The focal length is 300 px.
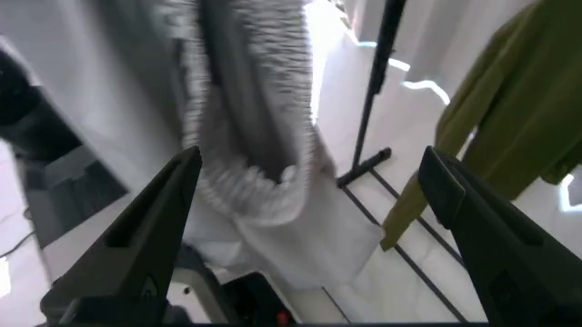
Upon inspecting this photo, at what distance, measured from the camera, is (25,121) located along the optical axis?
36.2 cm

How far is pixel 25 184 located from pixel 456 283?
1.15 m

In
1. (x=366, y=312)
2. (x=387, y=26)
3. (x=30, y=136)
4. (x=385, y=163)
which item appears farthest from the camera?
(x=385, y=163)

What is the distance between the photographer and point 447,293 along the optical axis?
0.96m

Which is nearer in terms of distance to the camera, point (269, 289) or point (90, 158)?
point (90, 158)

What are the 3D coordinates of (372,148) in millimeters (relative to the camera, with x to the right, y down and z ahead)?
(364, -65, 1308)

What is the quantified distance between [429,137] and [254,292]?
39.77 inches

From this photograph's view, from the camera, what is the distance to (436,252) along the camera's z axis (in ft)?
3.39

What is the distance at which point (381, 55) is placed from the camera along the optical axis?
72.6 centimetres

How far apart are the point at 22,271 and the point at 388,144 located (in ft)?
4.96

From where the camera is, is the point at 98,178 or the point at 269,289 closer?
the point at 98,178

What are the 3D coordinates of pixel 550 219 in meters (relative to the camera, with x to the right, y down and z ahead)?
(0.982, 0.214, 1.094)

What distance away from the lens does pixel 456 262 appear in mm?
1003

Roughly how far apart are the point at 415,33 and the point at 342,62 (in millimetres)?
390

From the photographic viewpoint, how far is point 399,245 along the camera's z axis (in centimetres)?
105.4

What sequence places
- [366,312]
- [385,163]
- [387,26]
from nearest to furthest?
[387,26] → [366,312] → [385,163]

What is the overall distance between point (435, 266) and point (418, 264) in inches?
2.14

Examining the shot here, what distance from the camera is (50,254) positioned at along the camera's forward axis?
0.35 metres

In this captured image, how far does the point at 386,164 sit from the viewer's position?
125.3 cm

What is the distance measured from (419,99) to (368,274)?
0.90m

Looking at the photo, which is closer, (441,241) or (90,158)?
(90,158)

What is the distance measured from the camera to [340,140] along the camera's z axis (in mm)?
1339

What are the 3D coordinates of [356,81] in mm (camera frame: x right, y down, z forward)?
(341, -427, 1529)
